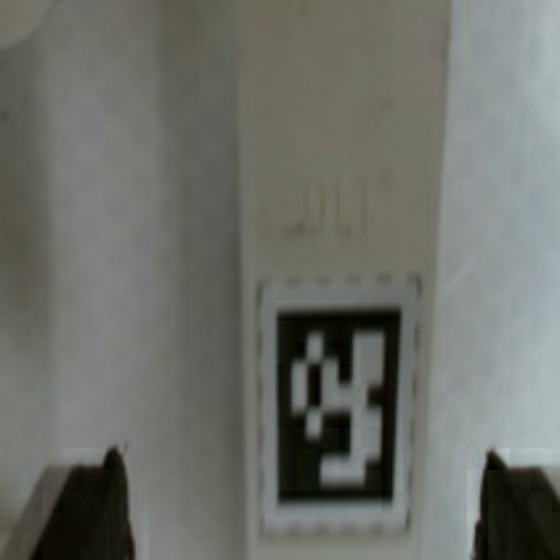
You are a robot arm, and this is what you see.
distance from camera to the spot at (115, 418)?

109 mm or so.

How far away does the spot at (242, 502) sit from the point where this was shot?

About 114 mm from the camera.

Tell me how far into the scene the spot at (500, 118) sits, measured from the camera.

Approximately 95 mm.

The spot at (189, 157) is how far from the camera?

Its depth is about 97 mm.

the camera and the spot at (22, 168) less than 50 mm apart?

no

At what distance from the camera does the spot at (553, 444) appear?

Roughly 109 mm from the viewpoint.

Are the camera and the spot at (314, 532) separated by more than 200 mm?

no

